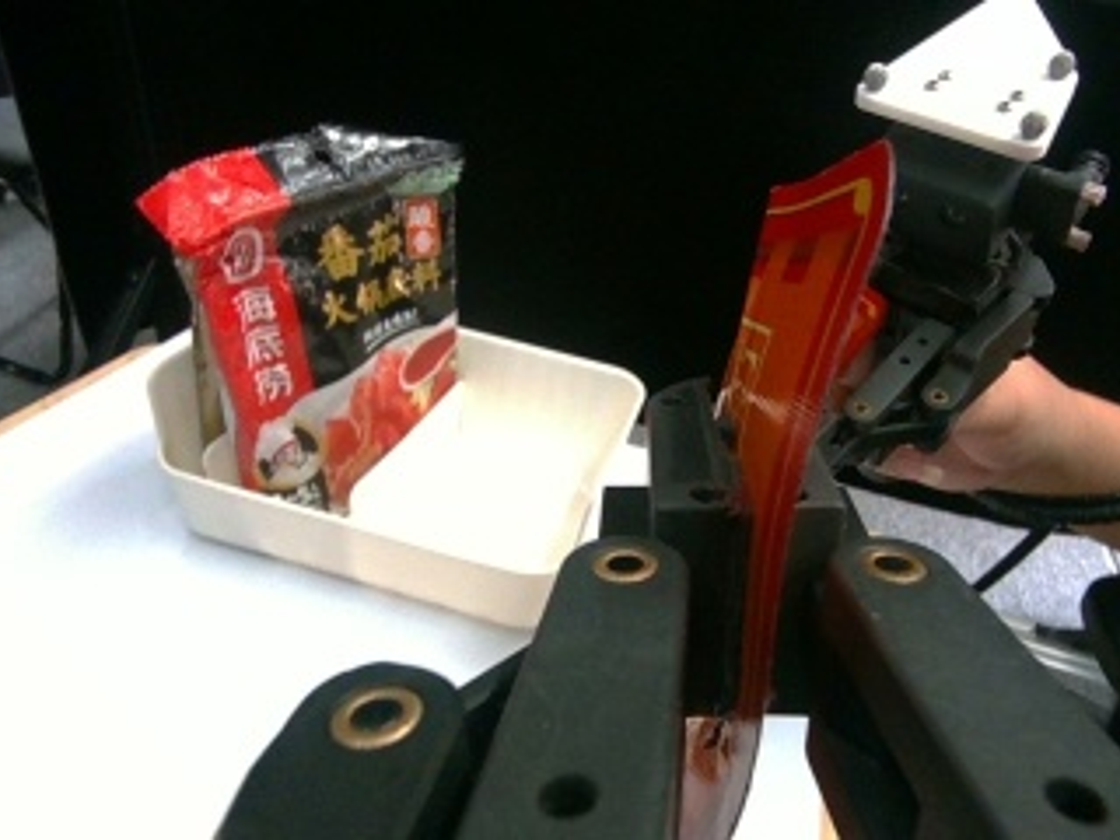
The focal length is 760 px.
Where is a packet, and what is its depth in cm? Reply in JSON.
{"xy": [302, 218], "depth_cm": 34.3}
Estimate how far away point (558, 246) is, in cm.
113.2
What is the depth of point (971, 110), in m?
0.218
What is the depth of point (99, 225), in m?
1.329
